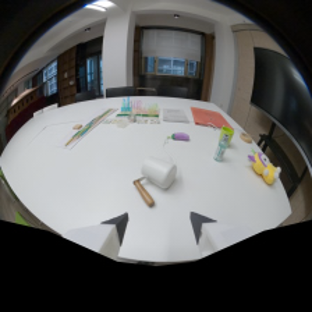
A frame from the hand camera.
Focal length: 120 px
Judging from the image, how far is the long stick at (91, 127) from the grey sheet at (174, 115)? In meters, please.

They're about 0.576 m apart.

In this picture, how far from the camera is the long stick at (91, 127)? In meters, please.

0.683 m from the camera.

Can you estimate how far the white tea pot at (159, 171) is from point (158, 217)? In meters, please.

0.127 m

Give me the depth of the grey sheet at (174, 115). In meters, please.

It's about 0.826 m away.

Which is at a greater distance from the camera, the orange mat at (209, 116) or point (162, 70)?

That's point (162, 70).

What's the depth of the white tea pot at (159, 171) in this frame? In meters, please.

That's 0.338 m.

In the actual world, the green bottle at (223, 142) is how far from point (115, 190)? In meters, please.

My estimate is 0.426 m.

What's the depth to the green bottle at (223, 142)? In meters, please.

Approximately 0.421 m.

